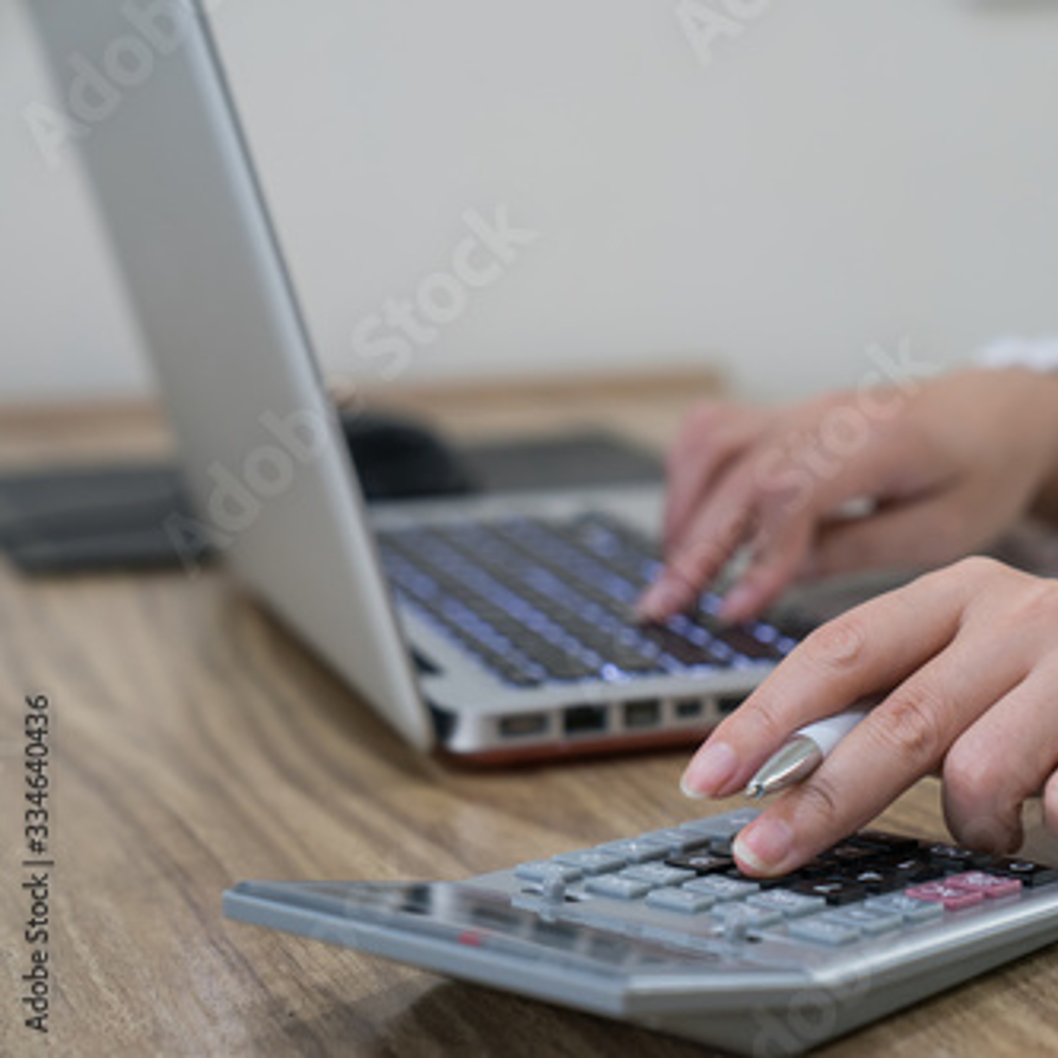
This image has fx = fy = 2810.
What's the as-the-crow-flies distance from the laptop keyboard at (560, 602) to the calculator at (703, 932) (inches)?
10.4in.
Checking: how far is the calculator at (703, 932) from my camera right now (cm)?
55.6cm.
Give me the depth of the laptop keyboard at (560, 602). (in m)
0.809m.
